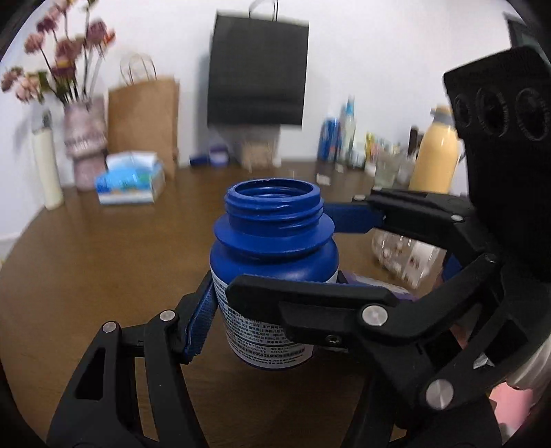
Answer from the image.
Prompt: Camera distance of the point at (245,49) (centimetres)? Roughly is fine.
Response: 39 centimetres

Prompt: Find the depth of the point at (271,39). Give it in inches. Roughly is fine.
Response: 15 inches

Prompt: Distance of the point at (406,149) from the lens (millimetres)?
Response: 1004 millimetres

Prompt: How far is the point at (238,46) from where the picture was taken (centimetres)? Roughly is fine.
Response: 38 centimetres

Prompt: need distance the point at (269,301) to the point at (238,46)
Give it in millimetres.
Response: 555 millimetres

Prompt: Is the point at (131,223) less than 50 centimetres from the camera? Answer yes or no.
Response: yes

